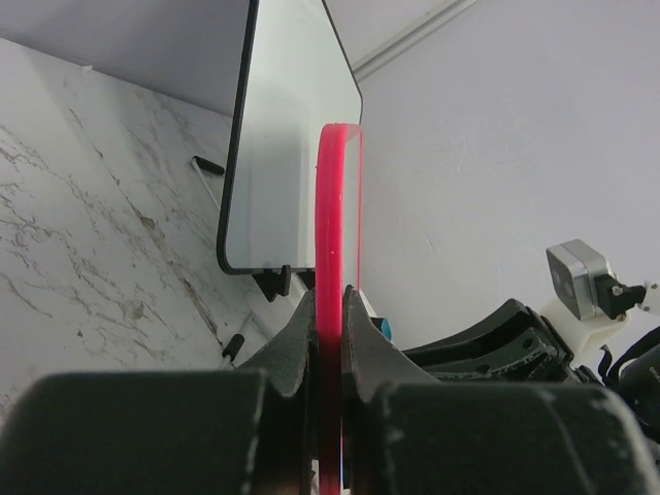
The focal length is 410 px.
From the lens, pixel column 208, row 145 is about 50.0 centimetres away.
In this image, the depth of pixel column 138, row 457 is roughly 3.1 centimetres.
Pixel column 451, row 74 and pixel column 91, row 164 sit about 66.9 centimetres from each other.
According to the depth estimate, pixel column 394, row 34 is 74.5 centimetres from the camera.
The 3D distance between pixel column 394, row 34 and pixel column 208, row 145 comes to 45.1 centimetres.
